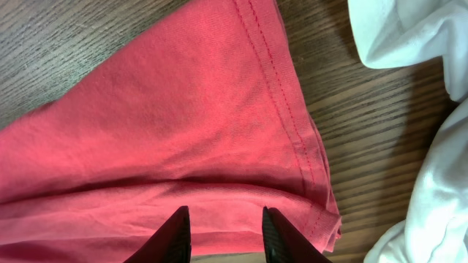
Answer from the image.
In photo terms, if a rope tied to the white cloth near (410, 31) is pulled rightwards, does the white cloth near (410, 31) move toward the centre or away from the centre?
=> Away from the centre.
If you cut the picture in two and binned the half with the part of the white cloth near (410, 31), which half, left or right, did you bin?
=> Right.
